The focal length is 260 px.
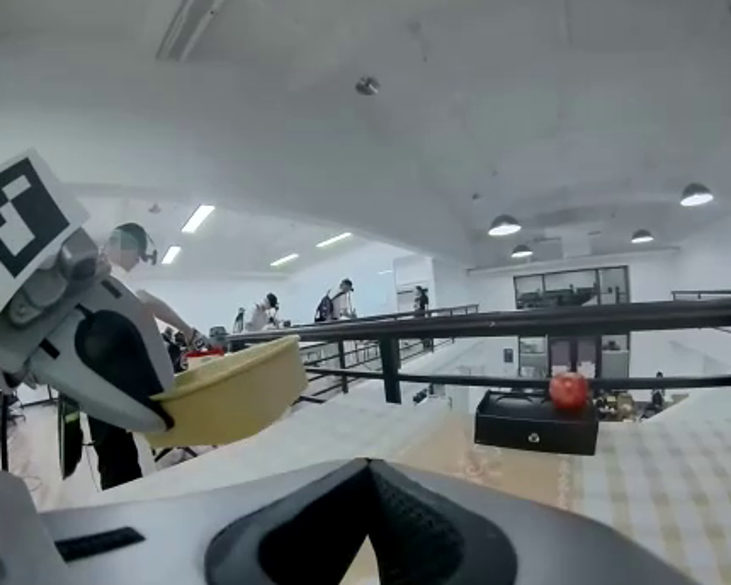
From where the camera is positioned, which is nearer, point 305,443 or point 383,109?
point 305,443

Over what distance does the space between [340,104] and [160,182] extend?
227.4cm

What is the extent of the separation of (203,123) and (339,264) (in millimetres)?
4388

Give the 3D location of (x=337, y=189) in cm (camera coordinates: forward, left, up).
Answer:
(314.4, 34.5, 128.4)

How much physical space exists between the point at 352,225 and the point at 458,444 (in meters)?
3.223

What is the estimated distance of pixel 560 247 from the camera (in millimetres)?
5525

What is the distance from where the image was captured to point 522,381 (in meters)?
0.738

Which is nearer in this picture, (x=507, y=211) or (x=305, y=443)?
(x=305, y=443)

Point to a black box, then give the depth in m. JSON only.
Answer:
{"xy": [538, 420], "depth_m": 0.400}

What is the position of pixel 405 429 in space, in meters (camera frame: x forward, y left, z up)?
(0.585, -0.102, -0.344)

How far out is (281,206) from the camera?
264.0 centimetres

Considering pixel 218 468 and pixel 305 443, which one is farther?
pixel 305 443

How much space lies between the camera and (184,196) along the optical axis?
6.408 feet

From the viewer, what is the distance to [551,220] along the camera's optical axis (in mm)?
5140

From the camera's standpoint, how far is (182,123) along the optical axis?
1.799m

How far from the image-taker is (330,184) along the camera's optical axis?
10.037 feet

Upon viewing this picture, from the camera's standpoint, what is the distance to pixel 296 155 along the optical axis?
8.767 ft

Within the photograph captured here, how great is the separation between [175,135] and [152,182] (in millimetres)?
471
